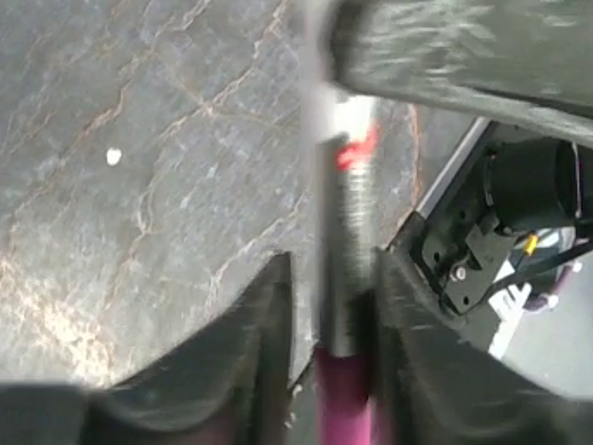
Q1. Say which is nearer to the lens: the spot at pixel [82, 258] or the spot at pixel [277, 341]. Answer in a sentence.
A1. Between the spot at pixel [82, 258] and the spot at pixel [277, 341], the one more in the foreground is the spot at pixel [277, 341].

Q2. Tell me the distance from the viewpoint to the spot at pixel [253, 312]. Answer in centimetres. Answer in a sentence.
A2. The distance between the camera and the spot at pixel [253, 312] comes out to 11.7 cm.

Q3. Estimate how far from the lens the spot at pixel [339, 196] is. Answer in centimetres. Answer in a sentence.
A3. The camera sees the spot at pixel [339, 196] at a depth of 10.9 cm.

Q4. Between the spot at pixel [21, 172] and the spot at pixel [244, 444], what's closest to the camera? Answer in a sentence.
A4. For the spot at pixel [21, 172] versus the spot at pixel [244, 444], closer to the camera is the spot at pixel [244, 444].

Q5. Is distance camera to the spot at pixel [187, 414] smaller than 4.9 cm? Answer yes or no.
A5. No.

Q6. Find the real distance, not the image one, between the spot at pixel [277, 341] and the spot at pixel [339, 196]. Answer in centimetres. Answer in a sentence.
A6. The estimated distance from the spot at pixel [339, 196] to the spot at pixel [277, 341] is 3.6 cm.

